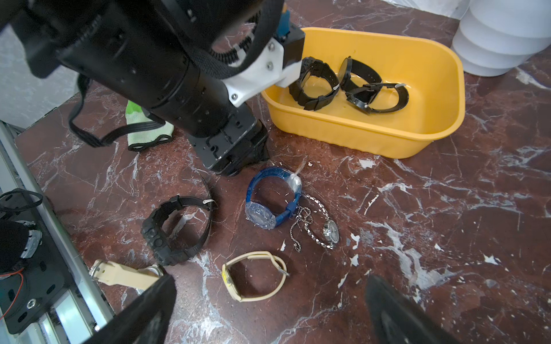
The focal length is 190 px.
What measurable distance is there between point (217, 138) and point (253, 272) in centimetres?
15.1

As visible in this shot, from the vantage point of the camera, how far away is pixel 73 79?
459 millimetres

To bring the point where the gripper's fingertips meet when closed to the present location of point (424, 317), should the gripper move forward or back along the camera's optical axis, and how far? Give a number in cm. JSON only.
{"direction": "back", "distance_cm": 2.9}

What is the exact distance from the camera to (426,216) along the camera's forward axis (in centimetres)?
23.6

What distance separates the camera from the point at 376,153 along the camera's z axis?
0.875 ft

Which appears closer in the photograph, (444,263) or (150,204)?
(444,263)

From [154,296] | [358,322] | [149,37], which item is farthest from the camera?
[358,322]

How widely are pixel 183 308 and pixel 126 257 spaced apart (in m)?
0.10

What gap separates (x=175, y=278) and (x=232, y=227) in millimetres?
86

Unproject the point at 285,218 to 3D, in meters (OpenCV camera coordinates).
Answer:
(0.021, 0.052, 0.240)

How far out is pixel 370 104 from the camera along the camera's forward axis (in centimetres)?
30.9

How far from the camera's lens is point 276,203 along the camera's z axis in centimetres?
26.4

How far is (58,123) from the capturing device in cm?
37.8

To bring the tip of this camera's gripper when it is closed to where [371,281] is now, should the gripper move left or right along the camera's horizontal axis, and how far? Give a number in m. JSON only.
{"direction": "right", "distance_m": 0.048}

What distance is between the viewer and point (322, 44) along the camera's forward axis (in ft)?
1.04

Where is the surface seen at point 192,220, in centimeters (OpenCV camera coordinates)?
(-10.4, 6.1, 26.6)

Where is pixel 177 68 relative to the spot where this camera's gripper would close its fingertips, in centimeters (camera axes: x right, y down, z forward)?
(-6.1, -11.5, 3.3)

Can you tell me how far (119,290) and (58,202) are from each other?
0.18 meters

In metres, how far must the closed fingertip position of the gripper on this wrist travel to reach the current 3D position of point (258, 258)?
0.15

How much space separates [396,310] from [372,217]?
0.618 feet

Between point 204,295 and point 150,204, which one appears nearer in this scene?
point 204,295

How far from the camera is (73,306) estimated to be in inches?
9.30

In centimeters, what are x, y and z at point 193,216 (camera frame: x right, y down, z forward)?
(-10.4, 5.6, 26.8)

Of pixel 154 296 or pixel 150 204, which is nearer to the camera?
pixel 154 296

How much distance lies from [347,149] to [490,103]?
0.747 feet

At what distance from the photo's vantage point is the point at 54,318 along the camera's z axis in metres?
0.23

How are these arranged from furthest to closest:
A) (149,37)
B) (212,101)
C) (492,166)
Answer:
(492,166) → (212,101) → (149,37)
